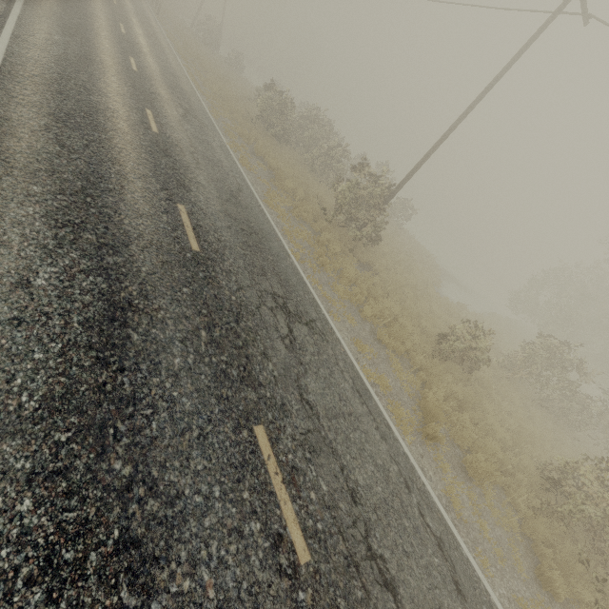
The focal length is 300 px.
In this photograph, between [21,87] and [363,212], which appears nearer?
[21,87]

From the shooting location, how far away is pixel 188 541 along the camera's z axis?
10.5 ft

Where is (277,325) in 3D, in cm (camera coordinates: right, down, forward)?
(-60, 47, 671)

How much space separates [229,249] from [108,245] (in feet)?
9.23

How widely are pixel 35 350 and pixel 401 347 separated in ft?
29.7

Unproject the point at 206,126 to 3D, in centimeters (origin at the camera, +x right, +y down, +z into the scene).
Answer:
(-447, -817, 1395)

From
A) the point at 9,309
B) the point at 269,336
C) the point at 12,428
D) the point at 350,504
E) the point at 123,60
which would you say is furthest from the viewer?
the point at 123,60

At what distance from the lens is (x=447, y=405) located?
948 cm

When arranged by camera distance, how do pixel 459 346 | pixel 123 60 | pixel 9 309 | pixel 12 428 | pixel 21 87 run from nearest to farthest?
pixel 12 428
pixel 9 309
pixel 21 87
pixel 459 346
pixel 123 60

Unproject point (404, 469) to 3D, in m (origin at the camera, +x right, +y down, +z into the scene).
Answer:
(2.03, 3.34, 6.15)

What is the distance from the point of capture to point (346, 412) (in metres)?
6.20

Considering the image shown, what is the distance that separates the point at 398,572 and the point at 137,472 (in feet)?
12.9

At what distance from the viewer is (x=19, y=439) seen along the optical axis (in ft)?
9.84

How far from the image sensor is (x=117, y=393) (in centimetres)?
379

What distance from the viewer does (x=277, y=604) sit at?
329 centimetres

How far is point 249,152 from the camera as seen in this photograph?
16.1 m

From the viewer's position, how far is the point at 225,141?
14.4 m

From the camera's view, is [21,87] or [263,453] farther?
[21,87]

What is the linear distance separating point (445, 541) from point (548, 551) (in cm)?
382

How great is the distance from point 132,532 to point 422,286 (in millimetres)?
18615

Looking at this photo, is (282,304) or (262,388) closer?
(262,388)
